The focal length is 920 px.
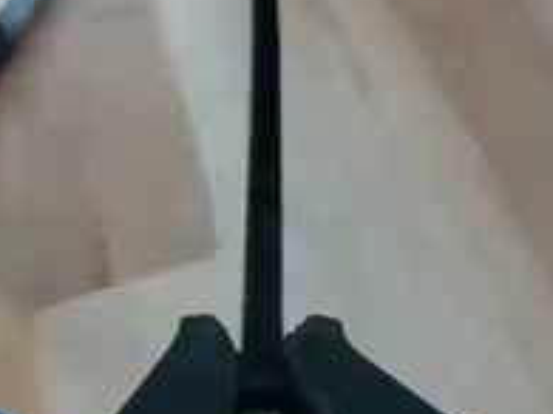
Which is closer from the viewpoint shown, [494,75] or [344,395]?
[344,395]

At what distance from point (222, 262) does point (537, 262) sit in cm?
6.3

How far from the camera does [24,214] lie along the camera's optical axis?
8.65 inches

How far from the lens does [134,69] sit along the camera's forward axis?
24.6 centimetres

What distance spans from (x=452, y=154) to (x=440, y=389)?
57mm

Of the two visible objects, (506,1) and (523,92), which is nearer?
(523,92)

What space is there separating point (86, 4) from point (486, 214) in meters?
0.141

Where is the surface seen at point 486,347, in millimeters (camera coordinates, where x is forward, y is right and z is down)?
(173, 38, 26)

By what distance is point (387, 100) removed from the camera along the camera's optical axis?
0.219 metres

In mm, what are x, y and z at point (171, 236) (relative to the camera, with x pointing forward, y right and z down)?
(205, -24, 7)

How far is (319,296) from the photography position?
188 mm

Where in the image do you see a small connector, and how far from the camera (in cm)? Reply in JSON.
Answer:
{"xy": [21, 4], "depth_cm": 27.1}

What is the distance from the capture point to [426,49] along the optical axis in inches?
8.95

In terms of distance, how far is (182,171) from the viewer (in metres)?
0.217

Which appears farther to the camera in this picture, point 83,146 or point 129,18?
point 129,18

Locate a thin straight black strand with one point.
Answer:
(265, 109)

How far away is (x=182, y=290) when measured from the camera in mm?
195

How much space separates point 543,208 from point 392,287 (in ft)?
0.113

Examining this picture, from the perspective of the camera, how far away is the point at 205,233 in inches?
8.04
